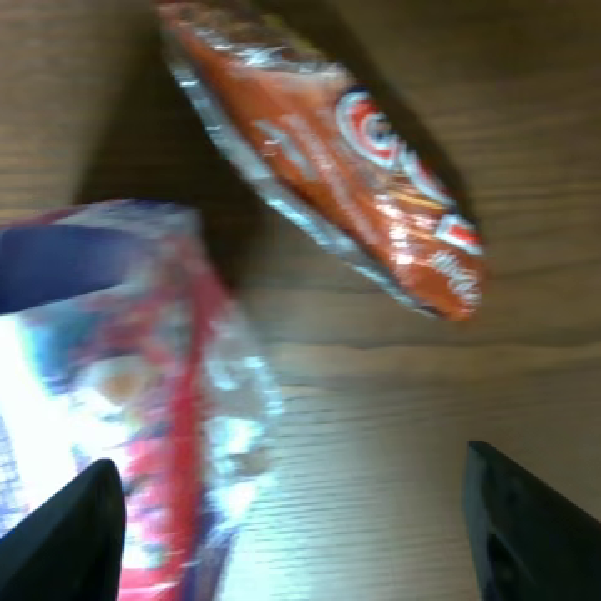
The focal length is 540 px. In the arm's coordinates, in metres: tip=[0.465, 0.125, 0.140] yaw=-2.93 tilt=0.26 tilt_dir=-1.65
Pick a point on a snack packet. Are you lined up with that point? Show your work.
Snack packet: at (303, 132)
Where the gripper would land: (253, 316)
Gap right in the image ≈ 0.017 m
Gap up in the image ≈ 0.075 m
Image right, in the arm's axes = (cos(yaw), sin(yaw)) = (cos(-2.93), sin(-2.93)) = (-0.978, -0.210)
Image up, in the arm's axes = (-sin(yaw), cos(yaw)) = (0.210, -0.978)
Move = gap right * image right + gap up * image up = 0.017 * (-0.978, -0.210) + 0.075 * (0.210, -0.978) = (-0.001, -0.077) m
Goal = tip + move = (0.465, 0.125) + (-0.001, -0.077) = (0.464, 0.048) m
Length of the move = sqrt((-0.001)^2 + (-0.077)^2) = 0.077 m
Lined up (within 0.02 m)? 0.077 >= 0.02, so no
